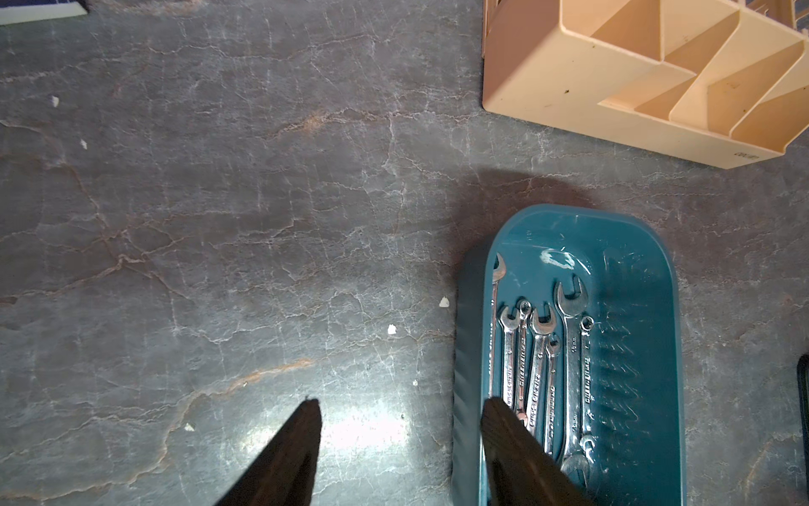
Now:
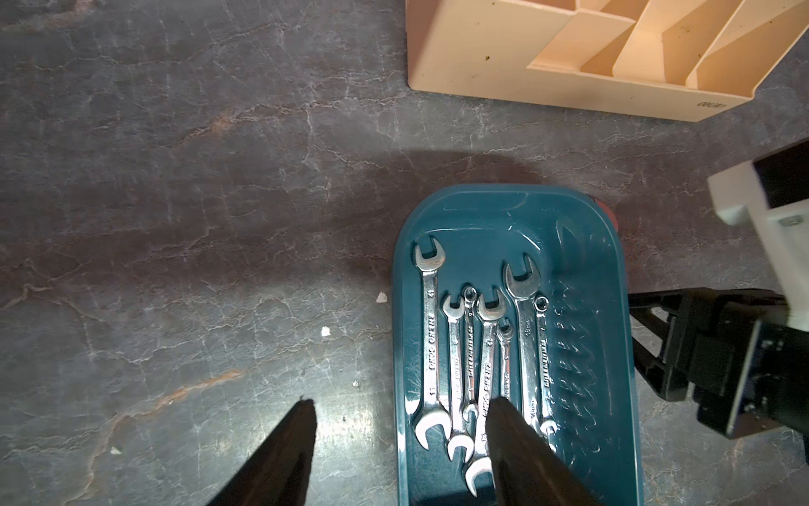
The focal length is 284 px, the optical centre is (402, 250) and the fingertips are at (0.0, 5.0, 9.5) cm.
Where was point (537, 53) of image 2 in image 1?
[613, 93]
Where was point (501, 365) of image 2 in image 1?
[548, 378]
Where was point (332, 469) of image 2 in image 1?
[388, 465]
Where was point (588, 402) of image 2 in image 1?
[629, 419]
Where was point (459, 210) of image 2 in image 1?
[528, 227]
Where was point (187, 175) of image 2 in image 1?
[278, 167]
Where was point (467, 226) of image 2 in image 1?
[526, 243]
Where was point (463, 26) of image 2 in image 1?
[558, 62]
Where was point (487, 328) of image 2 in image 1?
[538, 341]
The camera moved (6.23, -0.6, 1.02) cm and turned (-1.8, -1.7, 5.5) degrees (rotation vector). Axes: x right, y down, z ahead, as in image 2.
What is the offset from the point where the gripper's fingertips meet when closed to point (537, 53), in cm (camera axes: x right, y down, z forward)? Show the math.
In image 1: (613, 93)
Lens distortion: small
Corrected for the turn = (613, 93) rotated by (1.8, 1.7, -5.5) degrees = (613, 57)
Parallax in x = 613 − 537 = 76 px
Pixels from centre = 613 − 402 = 211 px
Depth = (focal length × move right − pixels from centre × move ahead) ÷ parallax = (284 × 6.23 − 211 × 1.02) ÷ 76 = (1769.32 − 215.22) ÷ 76 = 1554.1 ÷ 76 = 20.4 cm
Right of the camera ≈ 9.8 cm
Down from the camera ≈ -13.3 cm
From the fingertips = (right, down, depth) − fingertips = (9.8, -13.3, 20.4) − (0.0, 5.0, 9.5) = (9.8, -18.3, 10.9) cm
Would closing now pinch that exact spot? no
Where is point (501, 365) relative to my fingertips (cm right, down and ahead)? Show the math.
In image 1: (548, 378)
Lens distortion: small
Corrected for the turn = (548, 378) rotated by (1.8, 1.7, -5.5) degrees = (568, 354)
Parallax in x = 568 − 501 = 67 px
Pixels from centre = 568 − 402 = 166 px
Depth = (focal length × move right − pixels from centre × move ahead) ÷ parallax = (284 × 6.23 − 166 × 1.02) ÷ 67 = (1769.32 − 169.32) ÷ 67 = 1600 ÷ 67 = 23.9 cm
Right of the camera ≈ 8.4 cm
Down from the camera ≈ 9.1 cm
From the fingertips = (right, down, depth) − fingertips = (8.4, 9.1, 23.9) − (0.0, 5.0, 9.5) = (8.4, 4.1, 14.4) cm
Would closing now pinch that exact spot? no
